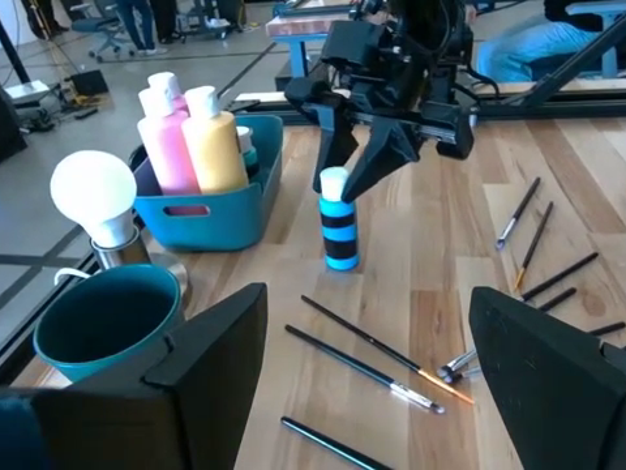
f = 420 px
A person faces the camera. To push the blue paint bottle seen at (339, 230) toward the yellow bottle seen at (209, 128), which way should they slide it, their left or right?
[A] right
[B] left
[A] right
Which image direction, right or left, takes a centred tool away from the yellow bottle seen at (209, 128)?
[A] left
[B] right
[B] right
